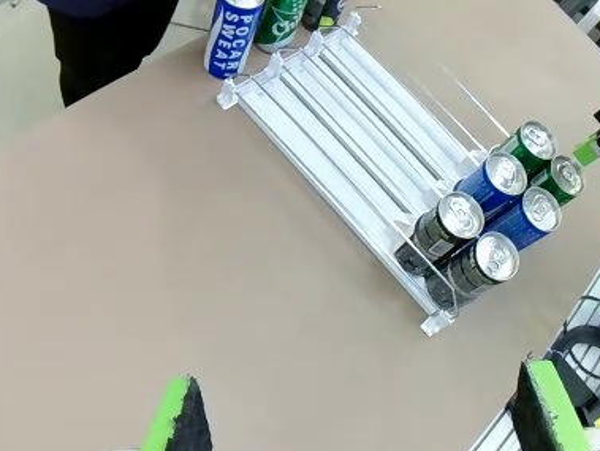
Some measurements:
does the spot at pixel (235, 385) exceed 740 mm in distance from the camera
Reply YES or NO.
NO.
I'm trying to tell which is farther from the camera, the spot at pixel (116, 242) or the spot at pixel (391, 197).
The spot at pixel (391, 197).
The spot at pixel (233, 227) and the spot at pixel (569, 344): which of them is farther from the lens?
The spot at pixel (569, 344).
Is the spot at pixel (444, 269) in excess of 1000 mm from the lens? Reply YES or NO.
NO.
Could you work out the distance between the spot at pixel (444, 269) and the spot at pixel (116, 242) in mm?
349 mm.
